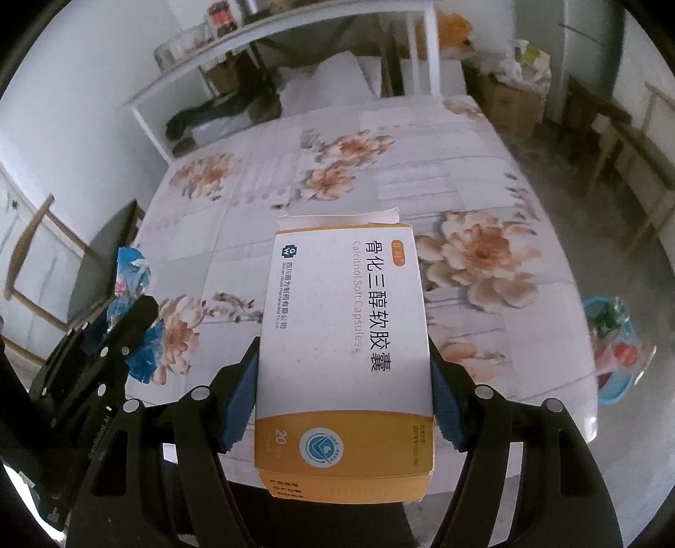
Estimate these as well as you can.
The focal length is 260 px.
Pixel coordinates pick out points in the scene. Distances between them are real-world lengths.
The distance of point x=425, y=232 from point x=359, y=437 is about 209 mm.
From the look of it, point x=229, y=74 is 1056 mm from the camera.
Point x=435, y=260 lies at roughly 229 mm from the camera.
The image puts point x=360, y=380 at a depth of 92 mm.
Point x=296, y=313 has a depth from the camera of 107 mm.
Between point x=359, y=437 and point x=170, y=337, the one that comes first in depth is point x=359, y=437.
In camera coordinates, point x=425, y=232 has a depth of 248 mm.
